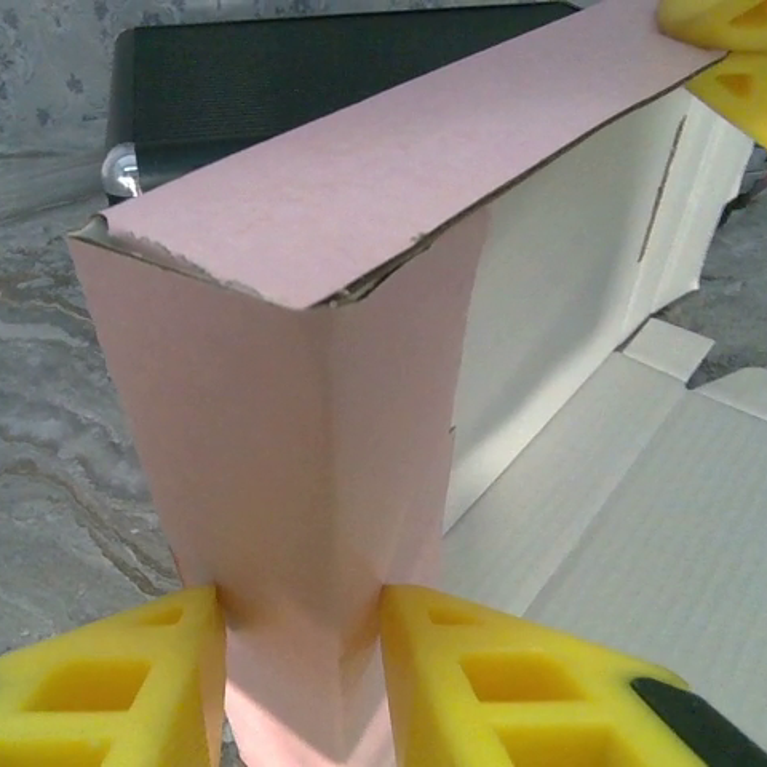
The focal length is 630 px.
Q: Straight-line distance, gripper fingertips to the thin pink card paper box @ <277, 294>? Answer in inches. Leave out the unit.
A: 2.3
